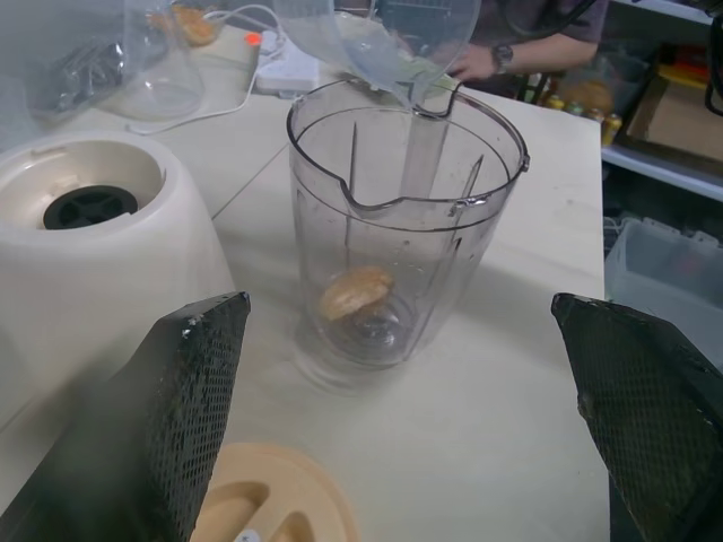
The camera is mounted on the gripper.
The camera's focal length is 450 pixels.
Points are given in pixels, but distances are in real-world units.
[INFO] line length point (573, 311) to point (412, 445): 233 millimetres.
[INFO] distance from camera to point (412, 445): 298 millimetres.
[INFO] depth at point (418, 304): 262 millimetres.
[INFO] camera-to-point (162, 456) distance: 57 millimetres.
